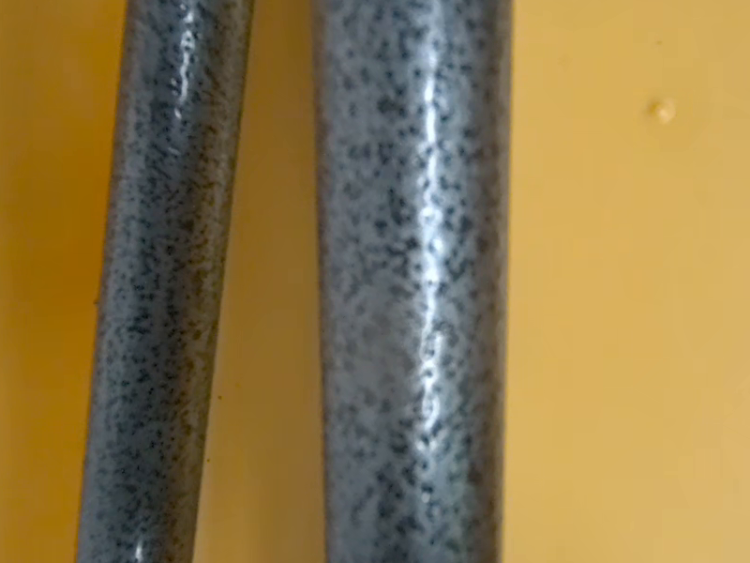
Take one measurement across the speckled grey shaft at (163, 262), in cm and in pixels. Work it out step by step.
Actual size ≈ 2.0 cm
Edges: (105, 257), (222, 268)
Size in the image = √((222 - 105)² + (268 - 257)²) = 118 px
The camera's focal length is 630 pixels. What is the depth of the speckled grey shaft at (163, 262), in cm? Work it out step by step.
Distance = focal length · actual size / size in the image = 630 · 2.0 / 118 = 10.7 cm
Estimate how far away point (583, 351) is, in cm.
13.7
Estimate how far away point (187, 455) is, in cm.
11.9
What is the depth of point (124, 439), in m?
0.115
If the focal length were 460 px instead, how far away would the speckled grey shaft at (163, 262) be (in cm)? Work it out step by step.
Distance = focal length · actual size / size in the image = 460 · 2.0 / 118 = 7.8 cm
